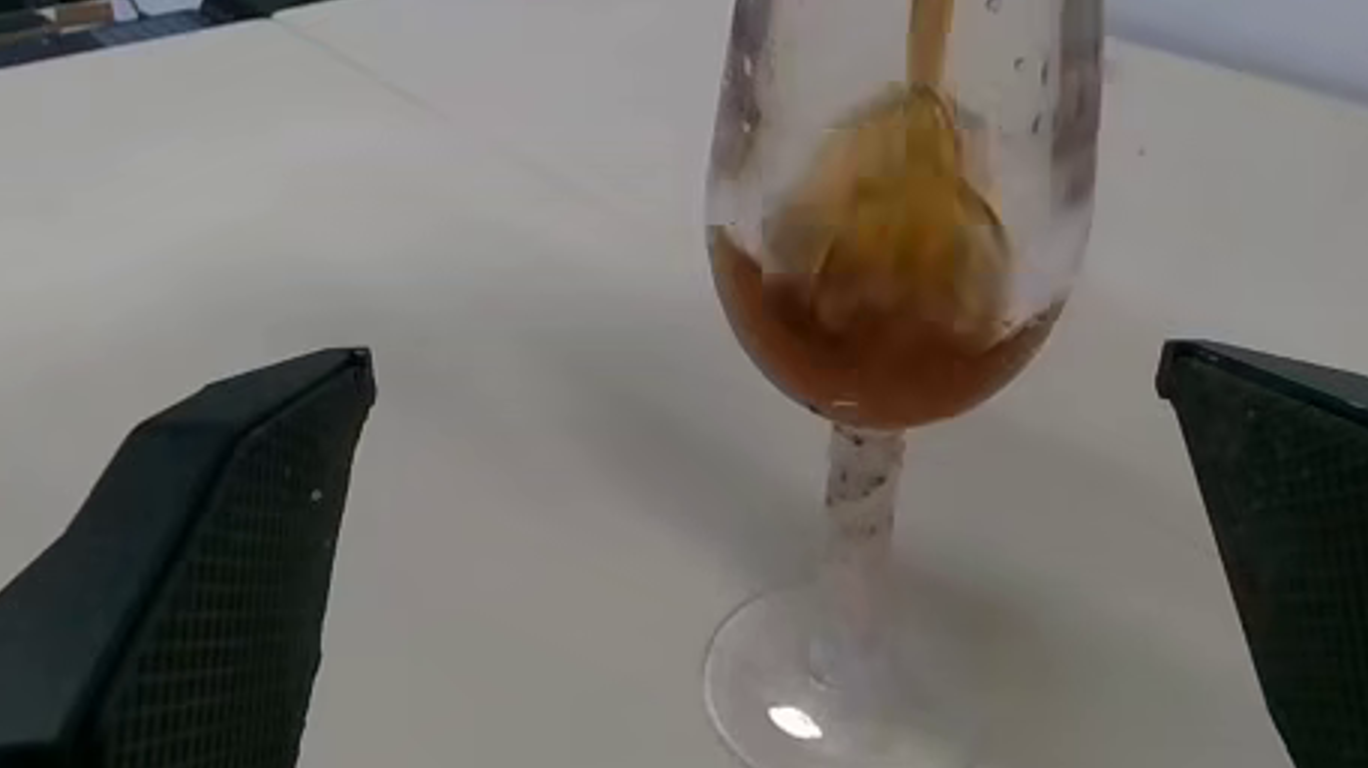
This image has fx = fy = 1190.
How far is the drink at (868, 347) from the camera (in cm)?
23.3
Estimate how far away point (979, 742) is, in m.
0.27
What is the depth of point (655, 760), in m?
0.27
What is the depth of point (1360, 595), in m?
0.08
